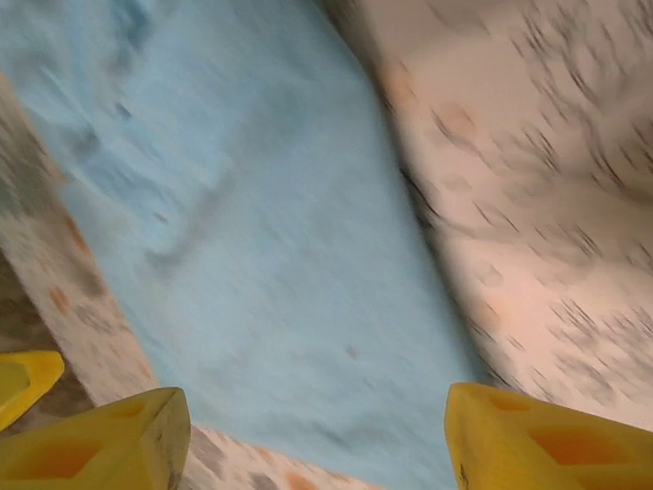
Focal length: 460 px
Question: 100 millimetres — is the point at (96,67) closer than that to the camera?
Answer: nope

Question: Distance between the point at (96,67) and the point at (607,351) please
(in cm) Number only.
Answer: 20.9

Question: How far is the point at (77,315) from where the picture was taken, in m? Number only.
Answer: 0.468

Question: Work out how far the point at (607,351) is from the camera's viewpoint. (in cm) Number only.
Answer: 11.2

